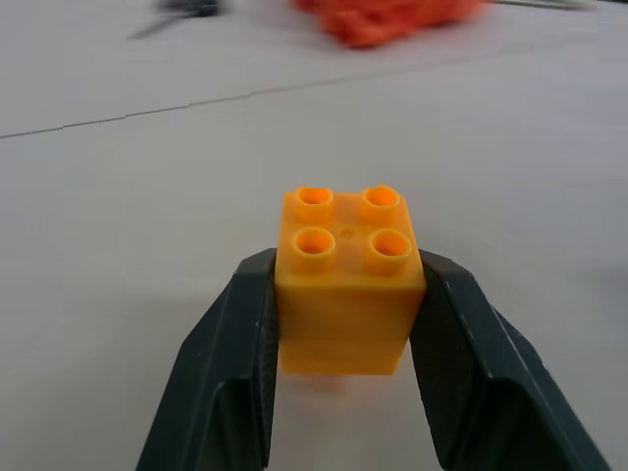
- Give me the range from the camera to point (384, 232). Reply in plain English.
- Looking through the camera, point (384, 232) is about 8.5cm away.
- How far away does point (429, 281) sit from the point where this was shot? Reply in plain English.
- Point (429, 281) appears at a camera distance of 8.1cm.
- how far away is point (188, 339) from the camera in this shot
Reply in plain English.
- The camera depth at point (188, 339) is 6.6cm.
